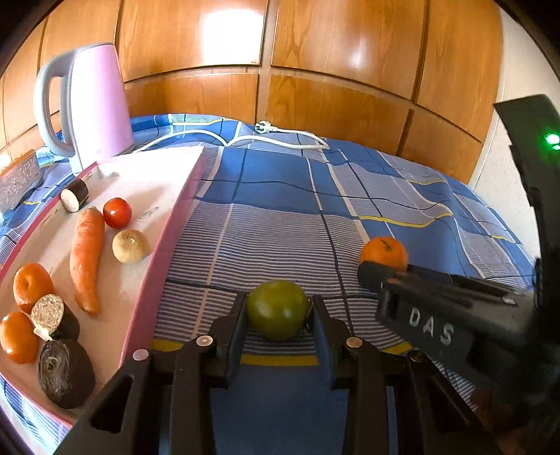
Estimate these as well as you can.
quick q: the green fruit at <278, 308> under 61 mm from the cam?
A: Yes
B: No
B
Compute the norm of the vector from the green fruit at <278, 308> to the tray at <168, 224>.
A: 216 mm
B: 332 mm
C: 140 mm
D: 91 mm
D
Can you tell how much farther the camera is from the spot at <282, 162> than from the spot at <172, 301>?
A: 178 mm
B: 69 mm
C: 111 mm
D: 43 mm
A
Given the spot at <167, 151> and the tray at <168, 224>, return the one closer to the camera.
A: the tray at <168, 224>
B: the spot at <167, 151>
A
